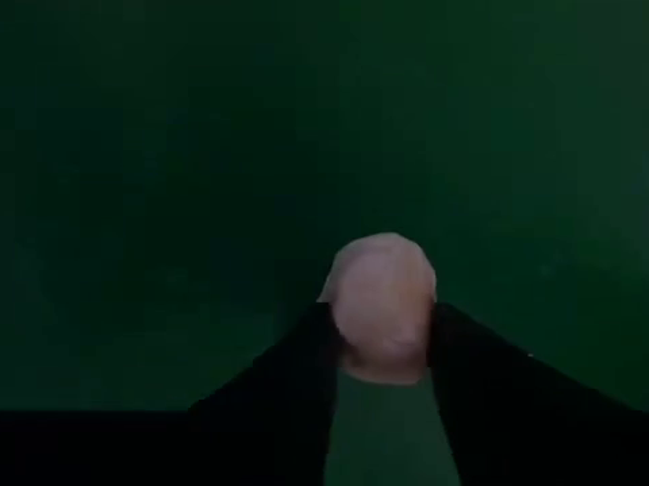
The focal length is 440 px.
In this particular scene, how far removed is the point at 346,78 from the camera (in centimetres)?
10.1

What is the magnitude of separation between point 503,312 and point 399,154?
55 mm

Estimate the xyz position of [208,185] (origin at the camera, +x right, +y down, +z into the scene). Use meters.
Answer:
(-0.026, -0.013, 0.102)

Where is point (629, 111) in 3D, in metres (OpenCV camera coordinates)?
(0.080, -0.035, 0.112)

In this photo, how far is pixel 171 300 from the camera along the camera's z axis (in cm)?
10.8

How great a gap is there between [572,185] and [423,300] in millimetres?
53

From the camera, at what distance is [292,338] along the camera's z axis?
83mm

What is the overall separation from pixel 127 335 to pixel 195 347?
16 millimetres

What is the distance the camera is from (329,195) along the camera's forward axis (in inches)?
4.22

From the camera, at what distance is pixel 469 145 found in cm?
10.8

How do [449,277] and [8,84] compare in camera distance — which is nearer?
[8,84]

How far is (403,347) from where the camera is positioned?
3.97 inches

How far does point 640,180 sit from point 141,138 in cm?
12.9

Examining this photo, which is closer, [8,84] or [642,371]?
[8,84]

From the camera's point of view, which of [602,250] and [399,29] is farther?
[602,250]

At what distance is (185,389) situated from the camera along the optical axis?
115 millimetres

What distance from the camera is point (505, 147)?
4.31 inches
